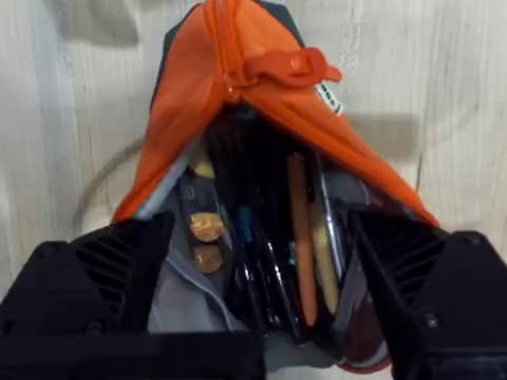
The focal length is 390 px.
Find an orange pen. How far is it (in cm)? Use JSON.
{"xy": [301, 243], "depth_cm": 22.9}
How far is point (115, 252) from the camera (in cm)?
17.1
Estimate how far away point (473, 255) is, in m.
0.154
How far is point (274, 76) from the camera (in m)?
0.169
